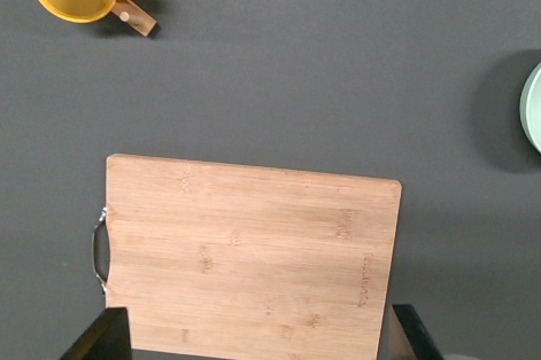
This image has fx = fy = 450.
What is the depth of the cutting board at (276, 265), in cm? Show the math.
Real span: about 32.3 cm
Endpoints: (111, 249), (387, 277)
Apparent span = sqrt((387 - 111)^2 + (277 - 249)^2) = 277 px
Distance = focal length * real span / apparent span = 450 * 32.3 / 277 = 52.5 cm
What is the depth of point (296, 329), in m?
0.531
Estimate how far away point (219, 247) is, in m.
0.513
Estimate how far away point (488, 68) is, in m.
0.479
